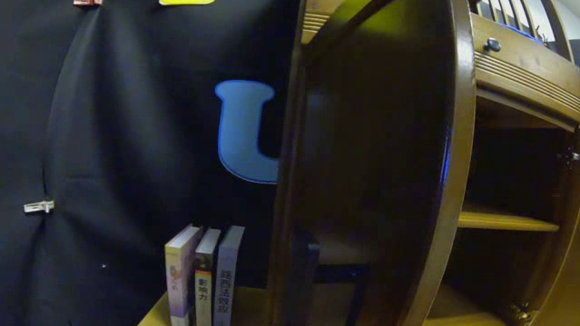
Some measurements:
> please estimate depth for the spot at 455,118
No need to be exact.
Roughly 0.06 m
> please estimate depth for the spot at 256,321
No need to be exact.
Roughly 0.21 m
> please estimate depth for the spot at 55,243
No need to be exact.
Roughly 0.22 m
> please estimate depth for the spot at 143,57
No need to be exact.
Roughly 0.26 m
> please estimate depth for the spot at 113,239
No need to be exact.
Roughly 0.26 m
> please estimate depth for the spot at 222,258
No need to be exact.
Roughly 0.17 m
